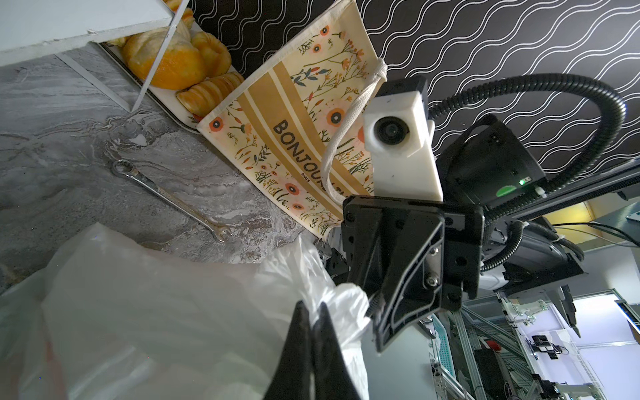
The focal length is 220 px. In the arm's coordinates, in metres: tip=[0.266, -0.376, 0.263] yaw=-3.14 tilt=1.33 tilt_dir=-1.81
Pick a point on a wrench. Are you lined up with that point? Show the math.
Wrench: at (165, 195)
Going straight down, the gripper lands at: (287, 325)
Error right in the picture ≈ -0.051 m
Error up in the picture ≈ 0.188 m
Picture right, in the arm's axes = (cos(yaw), sin(yaw)) = (cos(-3.14), sin(-3.14)) = (-1.000, -0.002)
Picture up, in the arm's axes = (-sin(yaw), cos(yaw)) = (0.002, -1.000)
Move = error right × picture right + error up × picture up = -0.051 × (-1.000, -0.002) + 0.188 × (0.002, -1.000) = (0.051, -0.188) m
New position = tip + move = (0.266, -0.376) + (0.051, -0.188) = (0.317, -0.564) m
Length of the move = √(0.051² + (-0.188)²) = 0.195 m
Lined up (within 0.02 m)? 0.195 ≥ 0.02, so no
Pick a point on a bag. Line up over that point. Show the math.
Bag: at (345, 309)
Going straight down, the gripper lands at: (287, 325)
Error right in the picture ≈ 0.016 m
Error up in the picture ≈ 0.005 m
Picture right, in the arm's axes = (cos(yaw), sin(yaw)) = (cos(-3.14), sin(-3.14)) = (-1.000, -0.002)
Picture up, in the arm's axes = (-sin(yaw), cos(yaw)) = (0.002, -1.000)
Move = error right × picture right + error up × picture up = 0.016 × (-1.000, -0.002) + 0.005 × (0.002, -1.000) = (-0.016, -0.005) m
New position = tip + move = (0.266, -0.376) + (-0.016, -0.005) = (0.250, -0.381) m
Length of the move = √((-0.016)² + (-0.005)²) = 0.017 m
Already lined up (within 0.02 m)? 0.017 < 0.02, so yes
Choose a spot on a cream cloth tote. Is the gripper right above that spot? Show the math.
Cream cloth tote: at (294, 114)
Going straight down, the gripper lands at: (287, 325)
Error right in the picture ≈ 0.035 m
Error up in the picture ≈ 0.295 m
Picture right, in the arm's axes = (cos(yaw), sin(yaw)) = (cos(-3.14), sin(-3.14)) = (-1.000, -0.002)
Picture up, in the arm's axes = (-sin(yaw), cos(yaw)) = (0.002, -1.000)
Move = error right × picture right + error up × picture up = 0.035 × (-1.000, -0.002) + 0.295 × (0.002, -1.000) = (-0.034, -0.295) m
New position = tip + move = (0.266, -0.376) + (-0.034, -0.295) = (0.232, -0.671) m
Length of the move = √((-0.034)² + (-0.295)²) = 0.297 m
Lined up (within 0.02 m)? 0.297 ≥ 0.02, so no
